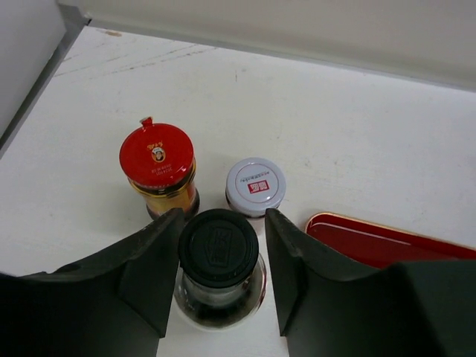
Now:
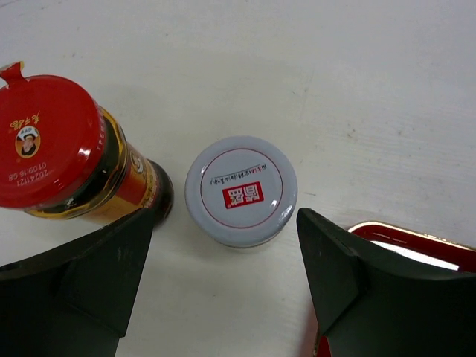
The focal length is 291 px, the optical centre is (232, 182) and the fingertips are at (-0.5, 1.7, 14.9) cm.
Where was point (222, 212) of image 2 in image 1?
[248, 195]
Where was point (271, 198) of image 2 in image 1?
[273, 188]
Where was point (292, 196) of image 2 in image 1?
[283, 189]
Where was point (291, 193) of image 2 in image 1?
[282, 187]
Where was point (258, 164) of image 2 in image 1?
[264, 171]
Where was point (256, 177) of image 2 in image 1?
[264, 177]
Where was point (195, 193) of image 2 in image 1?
[233, 185]
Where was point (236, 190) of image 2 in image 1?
[255, 184]
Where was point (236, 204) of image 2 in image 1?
[255, 191]
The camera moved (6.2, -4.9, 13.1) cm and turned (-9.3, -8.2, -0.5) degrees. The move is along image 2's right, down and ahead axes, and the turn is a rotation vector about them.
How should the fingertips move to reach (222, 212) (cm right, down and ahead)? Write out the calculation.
Match in image 1: (248, 195)
Lens distortion: small
Without the rotation = (248, 195) rotated by (9.3, 8.2, 0.5) degrees = (291, 148)
Shift in x = 291 − 222 = 69 px
Pixels from centre = 291 − 232 = 59 px
Depth = (focal length × move right − pixels from centre × move ahead) / shift = (291 × 6.2 − 59 × 13.1) / 69 = (1804.2 − 772.9) / 69 = 1031.3 / 69 = 14.9 cm
Right of the camera = (x − centre x) × depth / focal length = (222 − 232) × 14.9 / 291 = -0.5 cm
Down from the camera = (y − centre y) × depth / focal length = (212 − 182) × 14.9 / 291 = 1.5 cm
Offset = (right, down, depth) − fingertips = (-0.5, 1.5, 14.9) − (-0.5, 1.7, 14.9) = (0.0, -0.2, 0.0) cm
Is that point where the fingertips would close? yes
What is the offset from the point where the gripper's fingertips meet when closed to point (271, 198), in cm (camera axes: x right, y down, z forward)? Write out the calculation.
Match in image 1: (273, 188)
Lens distortion: small
Without the rotation = (273, 188) rotated by (9.3, 8.2, 0.5) degrees = (318, 140)
Shift in y = 140 − 198 = -58 px
Pixels from centre = 140 − 182 = -42 px
Depth = (focal length × move down − pixels from centre × move ahead) / shift = (291 × (-4.9) − (-42) × 13.1) / (-58) = (-1425.9 − (-550.2)) / (-58) = -875.7 / (-58) = 15.1 cm
Right of the camera = (x − centre x) × depth / focal length = (271 − 232) × 15.1 / 291 = 2.0 cm
Down from the camera = (y − centre y) × depth / focal length = (198 − 182) × 15.1 / 291 = 0.8 cm
Offset = (right, down, depth) − fingertips = (2.0, 0.8, 15.1) − (-0.5, 1.7, 14.9) = (2.5, -0.9, 0.2) cm
Is that point where the fingertips would close? maybe
